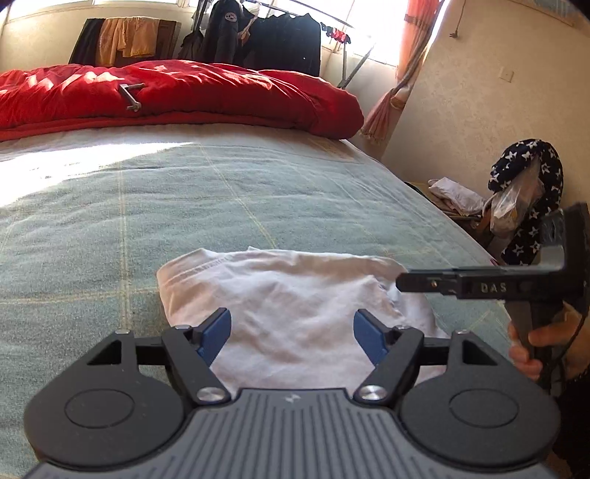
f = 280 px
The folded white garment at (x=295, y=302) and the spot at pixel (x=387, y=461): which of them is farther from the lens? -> Looks like the folded white garment at (x=295, y=302).
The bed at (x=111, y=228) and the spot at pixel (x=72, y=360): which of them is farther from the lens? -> Looks like the bed at (x=111, y=228).
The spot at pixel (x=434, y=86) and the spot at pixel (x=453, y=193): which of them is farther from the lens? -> Looks like the spot at pixel (x=434, y=86).
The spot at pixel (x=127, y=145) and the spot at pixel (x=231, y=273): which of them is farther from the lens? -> Looks like the spot at pixel (x=127, y=145).
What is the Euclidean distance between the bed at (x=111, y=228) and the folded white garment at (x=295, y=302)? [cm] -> It's about 20.9 centimetres.
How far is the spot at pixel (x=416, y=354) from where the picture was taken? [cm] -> 7.9 centimetres.
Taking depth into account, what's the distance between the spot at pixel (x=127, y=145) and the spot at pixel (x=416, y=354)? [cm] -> Roughly 53.8 centimetres.
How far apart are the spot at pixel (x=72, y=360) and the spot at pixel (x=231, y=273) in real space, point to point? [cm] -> It comes to 14.8 centimetres.
